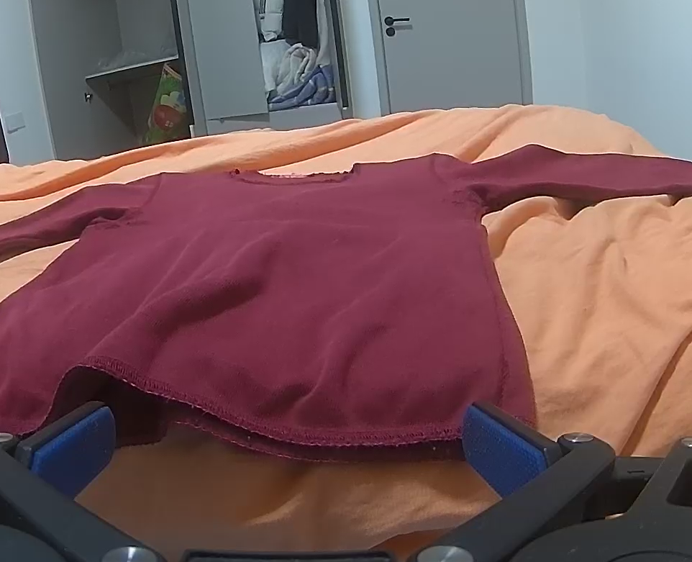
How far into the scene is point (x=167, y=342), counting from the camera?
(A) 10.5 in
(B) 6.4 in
(A) 10.5 in

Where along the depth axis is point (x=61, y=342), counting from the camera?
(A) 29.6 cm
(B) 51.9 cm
(A) 29.6 cm

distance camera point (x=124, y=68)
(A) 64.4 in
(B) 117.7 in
(B) 117.7 in

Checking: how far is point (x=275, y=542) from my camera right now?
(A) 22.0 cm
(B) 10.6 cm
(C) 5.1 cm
(A) 22.0 cm

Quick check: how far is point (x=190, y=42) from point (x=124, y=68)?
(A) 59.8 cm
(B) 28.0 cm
(A) 59.8 cm

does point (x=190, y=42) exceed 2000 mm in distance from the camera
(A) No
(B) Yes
(B) Yes

